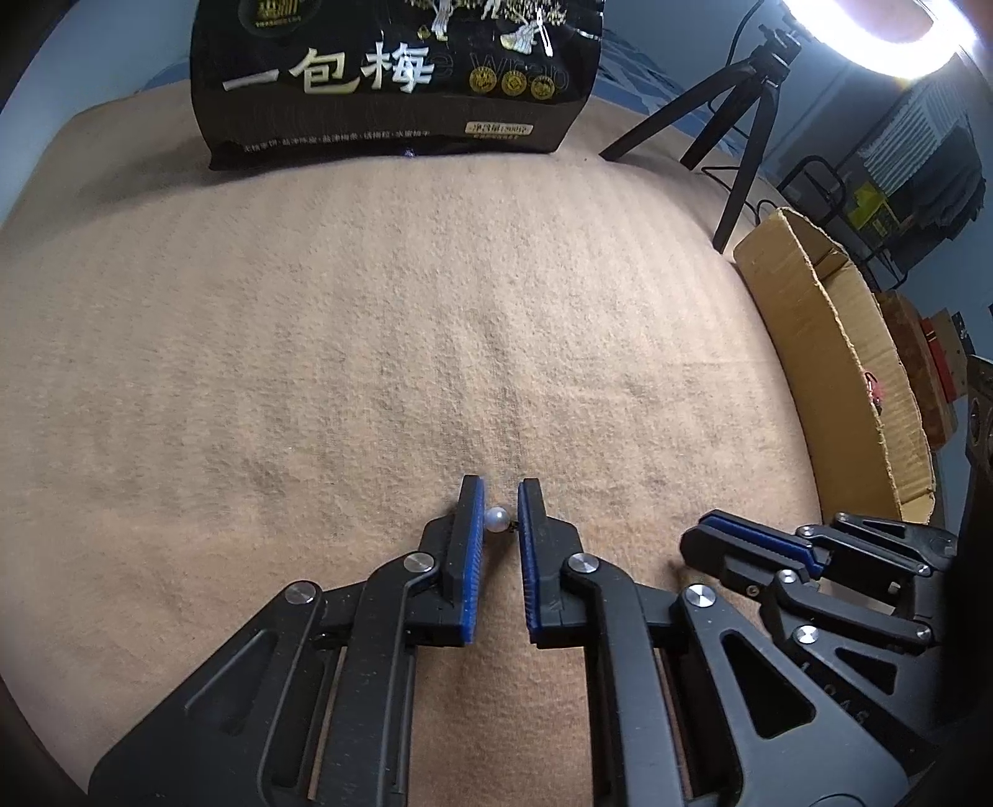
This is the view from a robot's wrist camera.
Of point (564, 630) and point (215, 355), point (564, 630) is higher.
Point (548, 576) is 4.9 cm above the table.
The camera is 12.9 cm above the table.
